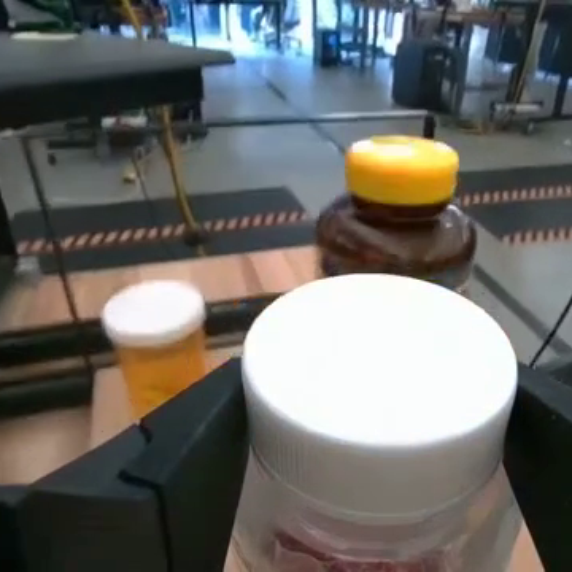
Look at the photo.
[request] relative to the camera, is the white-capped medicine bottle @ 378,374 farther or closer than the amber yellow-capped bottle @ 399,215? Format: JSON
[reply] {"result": "closer"}
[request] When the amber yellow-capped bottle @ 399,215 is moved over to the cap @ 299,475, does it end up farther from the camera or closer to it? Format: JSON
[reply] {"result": "closer"}
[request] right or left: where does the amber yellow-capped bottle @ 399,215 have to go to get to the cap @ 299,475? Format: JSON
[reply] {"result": "left"}
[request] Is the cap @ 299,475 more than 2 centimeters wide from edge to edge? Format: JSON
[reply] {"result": true}
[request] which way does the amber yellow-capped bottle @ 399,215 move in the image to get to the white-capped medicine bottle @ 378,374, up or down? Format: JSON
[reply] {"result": "down"}
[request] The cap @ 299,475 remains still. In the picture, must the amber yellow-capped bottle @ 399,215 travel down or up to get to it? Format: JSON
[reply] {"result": "down"}
